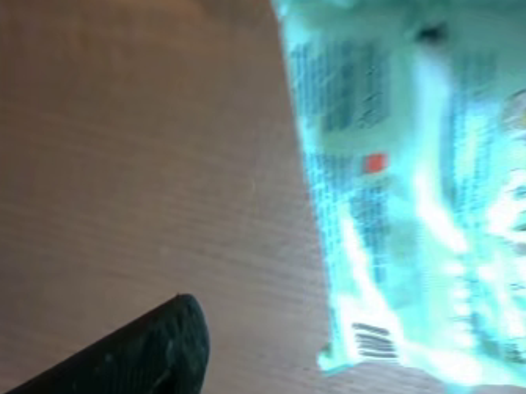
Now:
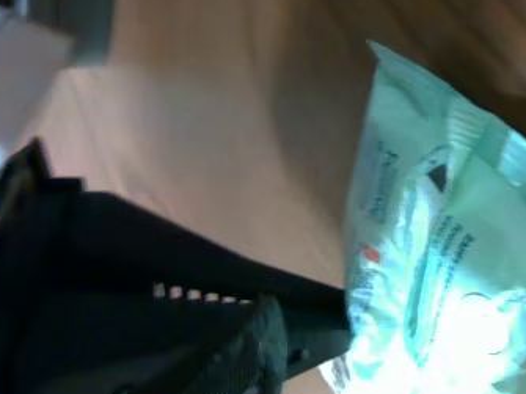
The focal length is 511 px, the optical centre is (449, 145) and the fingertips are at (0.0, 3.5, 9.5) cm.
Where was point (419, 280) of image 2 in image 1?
[450, 137]
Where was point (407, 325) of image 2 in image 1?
[445, 199]
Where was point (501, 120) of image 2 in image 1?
out of view
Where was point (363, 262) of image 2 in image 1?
[362, 182]
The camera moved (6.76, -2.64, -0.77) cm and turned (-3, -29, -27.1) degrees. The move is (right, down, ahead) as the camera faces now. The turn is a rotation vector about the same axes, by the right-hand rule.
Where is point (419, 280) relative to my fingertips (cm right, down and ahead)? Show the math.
Match in image 1: (450, 137)
Lens distortion: small
With the camera's turn undone = (450, 137) rotated by (3, 29, 27.1) degrees = (734, 176)
Shift in x = 734 - 419 = 315 px
Pixels from centre = 734 - 449 = 285 px
Depth = (focal length * move right - pixels from centre * move ahead) / shift = (511 * 6.76 - 285 * (-0.77)) / 315 = (3454.36 - (-219.45)) / 315 = 3673.81 / 315 = 11.7 cm
Right of the camera = (x - centre x) * depth / focal length = (419 - 449) * 11.7 / 511 = -0.7 cm
Down from the camera = (y - centre y) * depth / focal length = (280 - 145) * 11.7 / 511 = 3.1 cm
Offset = (right, down, depth) - fingertips = (-0.7, 3.1, 11.7) - (0.0, 3.5, 9.5) = (-0.7, -0.4, 2.2) cm
Between the fingers? no
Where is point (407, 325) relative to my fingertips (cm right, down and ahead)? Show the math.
Match in image 1: (445, 199)
Lens distortion: small
With the camera's turn undone = (445, 199) rotated by (3, 29, 27.1) degrees = (693, 235)
Shift in x = 693 - 407 = 286 px
Pixels from centre = 693 - 449 = 244 px
Depth = (focal length * move right - pixels from centre * move ahead) / shift = (511 * 6.76 - 244 * (-0.77)) / 286 = (3454.36 - (-187.88)) / 286 = 3642.24 / 286 = 12.7 cm
Right of the camera = (x - centre x) * depth / focal length = (407 - 449) * 12.7 / 511 = -1.0 cm
Down from the camera = (y - centre y) * depth / focal length = (325 - 145) * 12.7 / 511 = 4.5 cm
Offset = (right, down, depth) - fingertips = (-1.0, 4.5, 12.7) - (0.0, 3.5, 9.5) = (-1.0, 1.0, 3.2) cm
Between the fingers? no
